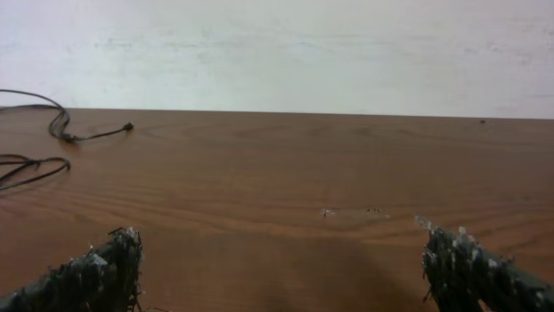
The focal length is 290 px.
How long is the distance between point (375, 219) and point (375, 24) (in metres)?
0.36

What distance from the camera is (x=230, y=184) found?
0.41 m

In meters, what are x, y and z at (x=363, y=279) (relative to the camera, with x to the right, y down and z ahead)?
(0.083, 0.117, 0.275)

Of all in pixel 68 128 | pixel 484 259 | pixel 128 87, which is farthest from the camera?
pixel 128 87

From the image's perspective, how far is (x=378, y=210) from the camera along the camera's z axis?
35.6 centimetres

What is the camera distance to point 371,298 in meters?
0.26

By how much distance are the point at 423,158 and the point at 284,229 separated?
26.7 centimetres

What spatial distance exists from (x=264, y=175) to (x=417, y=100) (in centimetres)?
35.9

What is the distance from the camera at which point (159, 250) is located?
30.9 centimetres

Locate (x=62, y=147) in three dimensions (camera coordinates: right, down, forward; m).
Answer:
(-0.383, -0.015, 0.511)

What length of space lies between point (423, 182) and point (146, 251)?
0.36 m

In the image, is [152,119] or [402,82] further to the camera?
[152,119]

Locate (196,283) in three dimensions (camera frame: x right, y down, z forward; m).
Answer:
(-0.077, 0.121, 0.276)

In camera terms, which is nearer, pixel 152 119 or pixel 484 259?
pixel 484 259

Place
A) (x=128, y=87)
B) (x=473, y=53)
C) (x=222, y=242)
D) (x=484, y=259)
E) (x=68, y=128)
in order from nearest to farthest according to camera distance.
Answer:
(x=484, y=259), (x=222, y=242), (x=473, y=53), (x=68, y=128), (x=128, y=87)

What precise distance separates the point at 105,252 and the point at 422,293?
0.900 feet

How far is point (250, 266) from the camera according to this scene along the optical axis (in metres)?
0.29

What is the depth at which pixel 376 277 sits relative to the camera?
27.7 centimetres

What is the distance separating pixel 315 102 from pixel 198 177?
0.30m

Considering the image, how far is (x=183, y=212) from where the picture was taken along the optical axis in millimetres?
361

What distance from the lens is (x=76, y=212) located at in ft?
1.19

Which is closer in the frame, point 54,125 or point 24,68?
point 54,125

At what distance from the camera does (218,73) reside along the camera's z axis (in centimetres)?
59.2
